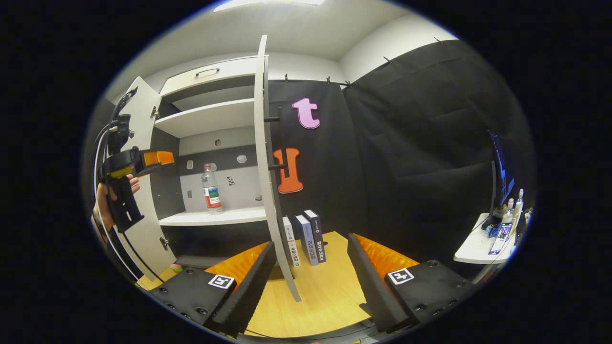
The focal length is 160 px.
proximity winner the spot at <322, 245> vs the spot at <406, 152>	the spot at <322, 245>
the spot at <325, 108> distance to camera	110.4 centimetres
estimated 3D distance, the spot at <310, 100> to the spot at <319, 88>	20.2 centimetres
the spot at <310, 100> depth value	109.1 centimetres
the spot at <319, 88> depth value	113.5 centimetres
spatial distance the spot at <295, 161> to the spot at <325, 108>	56.8 centimetres
the spot at <312, 150> depth (from camera)	104.4 centimetres
